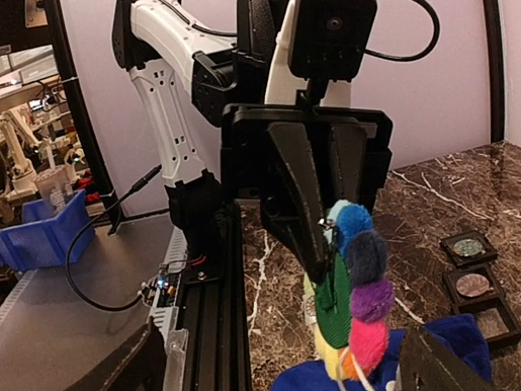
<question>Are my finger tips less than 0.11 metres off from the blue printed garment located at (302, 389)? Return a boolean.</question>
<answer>false</answer>
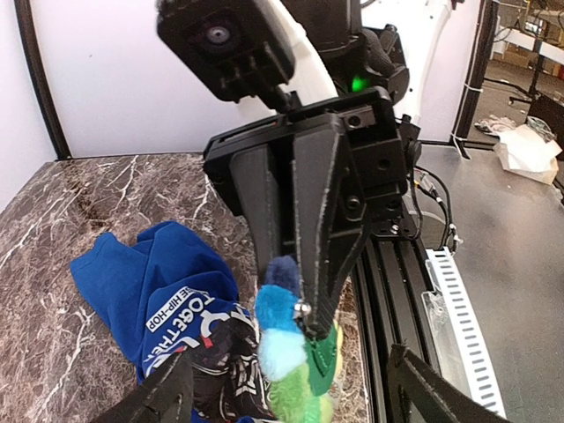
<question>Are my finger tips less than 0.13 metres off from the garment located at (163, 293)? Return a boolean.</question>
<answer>false</answer>
